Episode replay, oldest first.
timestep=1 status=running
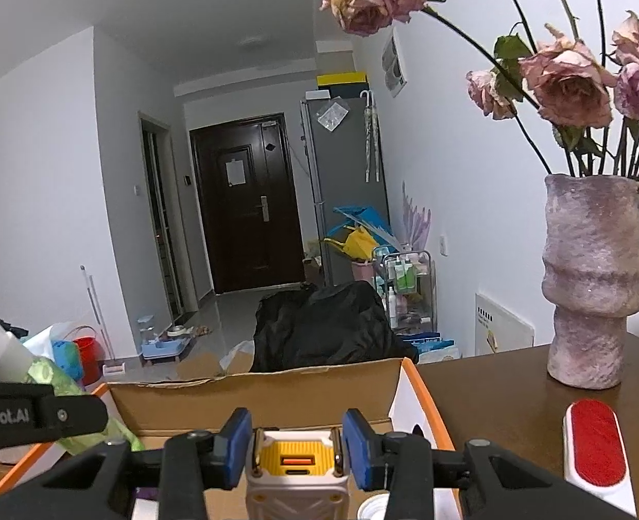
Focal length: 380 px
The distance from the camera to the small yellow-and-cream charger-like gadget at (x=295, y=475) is 0.11 m.
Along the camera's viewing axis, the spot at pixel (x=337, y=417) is 0.36 m out.
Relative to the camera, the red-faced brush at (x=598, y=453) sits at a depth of 0.22 m.
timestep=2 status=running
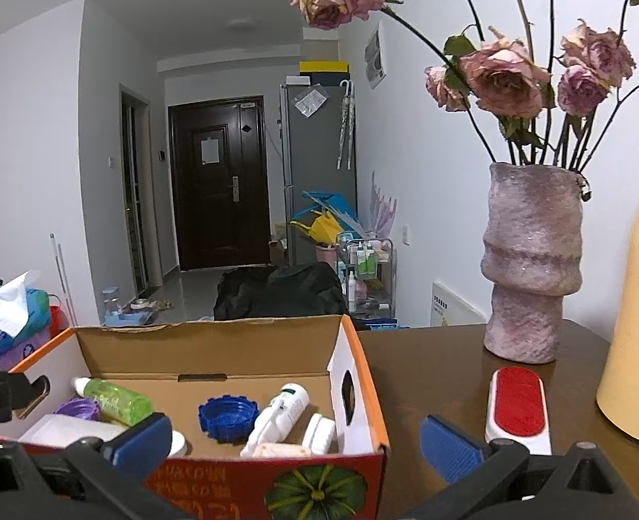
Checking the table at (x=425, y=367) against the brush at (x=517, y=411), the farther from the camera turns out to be the table.
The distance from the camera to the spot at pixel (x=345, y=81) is 2.83 m.
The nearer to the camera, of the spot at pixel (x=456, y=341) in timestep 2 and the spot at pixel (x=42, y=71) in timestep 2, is the spot at pixel (x=456, y=341) in timestep 2.
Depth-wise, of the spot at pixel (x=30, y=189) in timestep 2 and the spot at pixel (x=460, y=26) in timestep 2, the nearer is the spot at pixel (x=460, y=26) in timestep 2.
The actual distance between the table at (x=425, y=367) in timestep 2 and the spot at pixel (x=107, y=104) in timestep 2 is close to 3.31 m.
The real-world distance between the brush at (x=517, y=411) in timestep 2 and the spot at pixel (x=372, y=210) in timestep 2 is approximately 2.24 m.
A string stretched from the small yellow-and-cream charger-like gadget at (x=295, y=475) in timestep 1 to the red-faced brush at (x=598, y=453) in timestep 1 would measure 0.27 m.
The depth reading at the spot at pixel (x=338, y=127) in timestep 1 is 2.85 m.
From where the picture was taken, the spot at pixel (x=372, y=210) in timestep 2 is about 2.47 m away.
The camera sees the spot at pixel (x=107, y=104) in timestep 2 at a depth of 2.71 m.
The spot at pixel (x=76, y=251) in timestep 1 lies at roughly 2.40 m from the camera.
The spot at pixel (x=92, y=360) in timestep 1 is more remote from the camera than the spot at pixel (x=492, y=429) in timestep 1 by 2.09 m.
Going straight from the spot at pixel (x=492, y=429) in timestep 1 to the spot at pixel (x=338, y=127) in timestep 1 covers 2.79 m.
